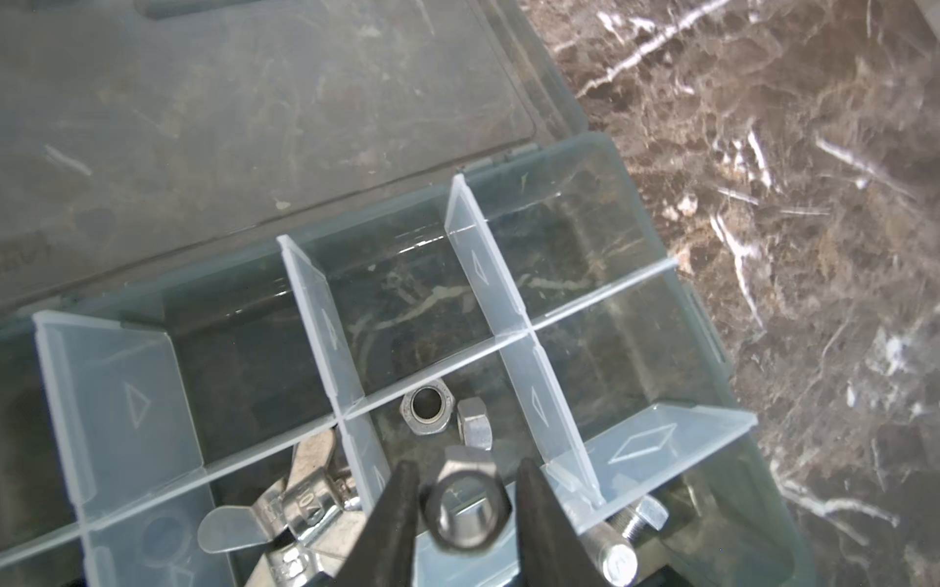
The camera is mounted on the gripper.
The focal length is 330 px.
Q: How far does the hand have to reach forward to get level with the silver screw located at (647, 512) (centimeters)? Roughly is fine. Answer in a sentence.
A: Looking down the gripper's axis, the fingertips are behind the silver screw located at (647, 512) by 3 centimeters.
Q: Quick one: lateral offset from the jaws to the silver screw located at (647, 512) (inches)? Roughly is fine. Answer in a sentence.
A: For the fingers to line up with the silver screw located at (647, 512), the hand should shift 3 inches right.
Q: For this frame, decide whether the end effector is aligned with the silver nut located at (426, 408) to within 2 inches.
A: Yes
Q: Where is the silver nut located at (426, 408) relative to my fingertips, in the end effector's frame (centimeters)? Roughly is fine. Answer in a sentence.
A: The TCP reaches the silver nut located at (426, 408) after a tool-frame translation of 2 centimeters left, 3 centimeters down and 6 centimeters forward.
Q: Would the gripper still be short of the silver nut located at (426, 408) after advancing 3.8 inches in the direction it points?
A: No
